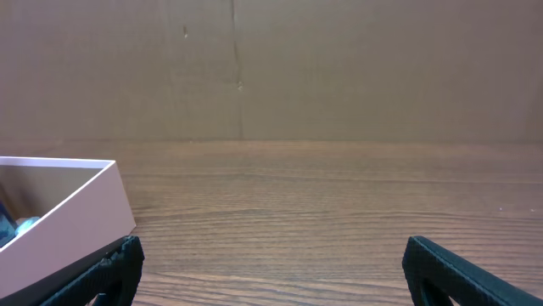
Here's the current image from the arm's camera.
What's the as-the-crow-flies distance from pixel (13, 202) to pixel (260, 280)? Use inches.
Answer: 14.8 inches
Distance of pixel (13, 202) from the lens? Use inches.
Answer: 15.4 inches
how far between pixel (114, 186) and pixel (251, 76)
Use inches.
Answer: 13.8 inches
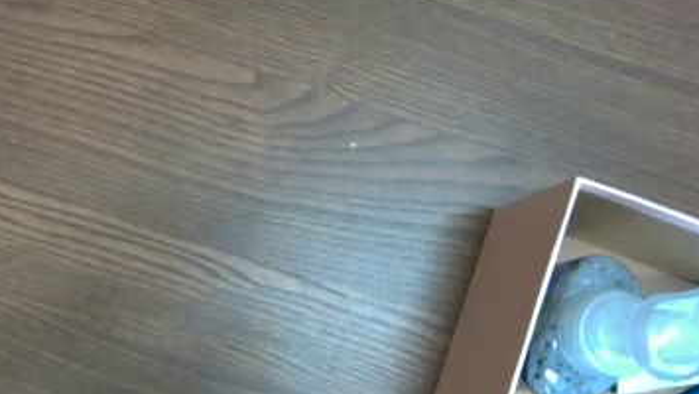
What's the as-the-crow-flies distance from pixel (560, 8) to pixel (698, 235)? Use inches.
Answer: 7.7 inches
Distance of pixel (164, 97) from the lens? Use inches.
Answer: 16.4 inches
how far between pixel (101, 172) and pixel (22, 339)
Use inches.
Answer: 4.6 inches
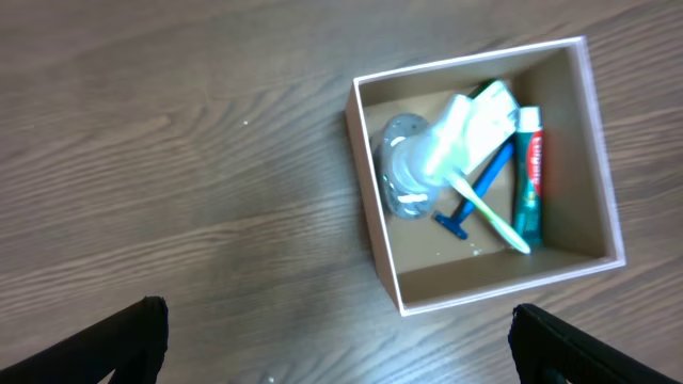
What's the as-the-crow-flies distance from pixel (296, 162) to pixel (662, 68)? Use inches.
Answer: 16.5 inches
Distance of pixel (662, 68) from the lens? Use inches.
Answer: 15.1 inches
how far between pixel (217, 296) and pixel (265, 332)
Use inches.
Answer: 2.5 inches
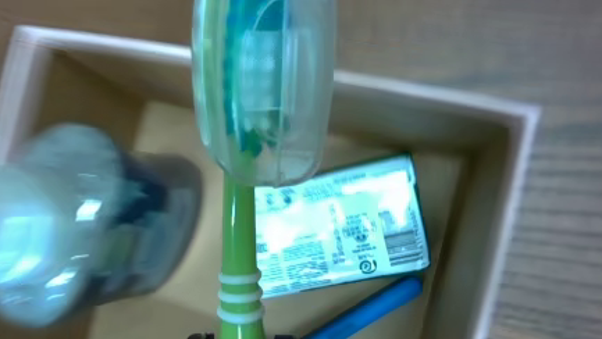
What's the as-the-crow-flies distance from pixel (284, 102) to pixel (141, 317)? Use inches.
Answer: 8.6 inches
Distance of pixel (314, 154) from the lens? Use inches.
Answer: 3.5 inches
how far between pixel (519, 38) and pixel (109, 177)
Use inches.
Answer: 8.4 inches
